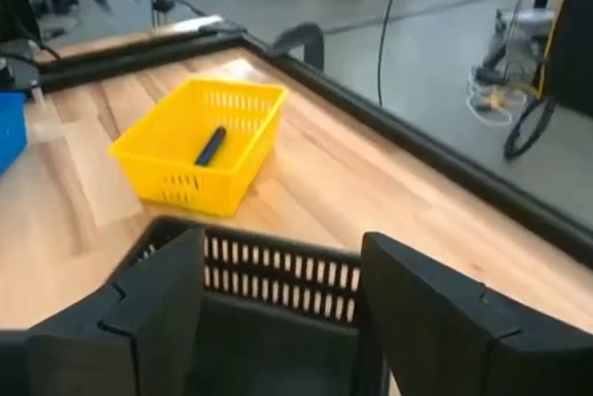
<question>How far are you from the black bin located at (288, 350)? Measure from the fingertips. Measure in millimetres.</question>
<answer>178 mm</answer>
